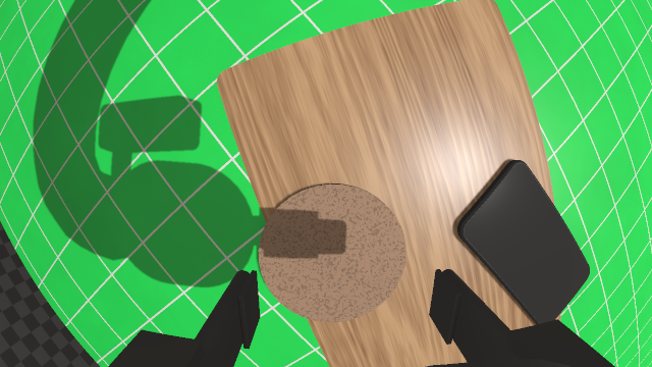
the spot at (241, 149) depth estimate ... 7.2 inches
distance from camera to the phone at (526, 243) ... 7.3 inches
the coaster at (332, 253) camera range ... 7.3 inches
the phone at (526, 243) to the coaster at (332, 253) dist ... 5.4 inches
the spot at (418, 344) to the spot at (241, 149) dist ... 7.2 inches
